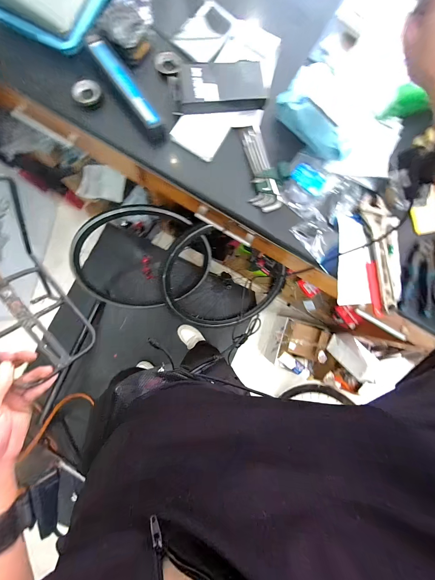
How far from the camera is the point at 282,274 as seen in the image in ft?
4.27

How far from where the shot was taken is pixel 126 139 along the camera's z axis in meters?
0.59

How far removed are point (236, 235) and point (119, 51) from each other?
496 mm

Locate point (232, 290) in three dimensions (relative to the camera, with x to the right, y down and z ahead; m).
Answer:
(0.088, 0.003, 1.369)

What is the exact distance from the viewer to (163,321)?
4.925ft

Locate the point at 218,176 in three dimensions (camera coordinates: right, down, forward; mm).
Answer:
(3, -287, 600)

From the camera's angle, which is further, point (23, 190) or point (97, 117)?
point (23, 190)

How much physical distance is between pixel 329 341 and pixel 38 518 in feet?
4.18

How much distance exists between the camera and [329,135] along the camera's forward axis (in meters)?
0.53

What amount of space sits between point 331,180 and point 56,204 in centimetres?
147.0

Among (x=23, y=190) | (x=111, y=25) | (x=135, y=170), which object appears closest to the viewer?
(x=111, y=25)

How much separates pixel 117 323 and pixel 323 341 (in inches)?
46.77

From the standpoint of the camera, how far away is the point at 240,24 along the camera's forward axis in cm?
58.2

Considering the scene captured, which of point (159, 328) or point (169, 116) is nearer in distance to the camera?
point (169, 116)

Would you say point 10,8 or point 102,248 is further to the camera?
point 102,248

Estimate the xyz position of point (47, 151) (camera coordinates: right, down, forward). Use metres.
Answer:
(-0.718, -0.581, 0.996)

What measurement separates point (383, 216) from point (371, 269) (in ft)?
0.43

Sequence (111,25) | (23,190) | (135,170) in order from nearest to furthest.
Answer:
1. (111,25)
2. (135,170)
3. (23,190)

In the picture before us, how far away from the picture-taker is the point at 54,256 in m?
1.40

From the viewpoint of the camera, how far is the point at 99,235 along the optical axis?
4.336ft

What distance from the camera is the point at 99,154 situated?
860mm

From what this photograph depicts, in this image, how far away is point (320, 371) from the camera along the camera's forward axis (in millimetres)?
1282

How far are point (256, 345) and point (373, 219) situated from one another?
1.07m
